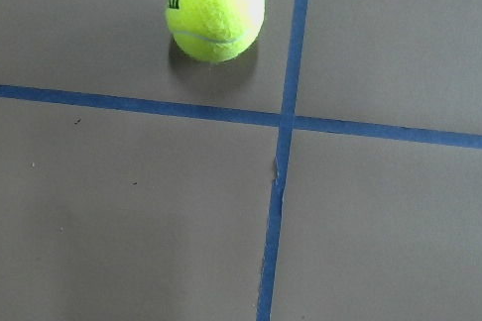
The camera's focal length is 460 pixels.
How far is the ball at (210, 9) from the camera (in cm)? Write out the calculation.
Actual span ≈ 6.5 cm
Edges: (166, 9), (264, 9)
Span in the image = 264 - 166 = 98 px
Depth = focal length · actual span / span in the image = 460 · 6.5 / 98 = 30.5 cm
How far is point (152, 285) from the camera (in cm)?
35.5
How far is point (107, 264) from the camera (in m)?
0.356
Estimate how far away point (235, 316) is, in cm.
35.2
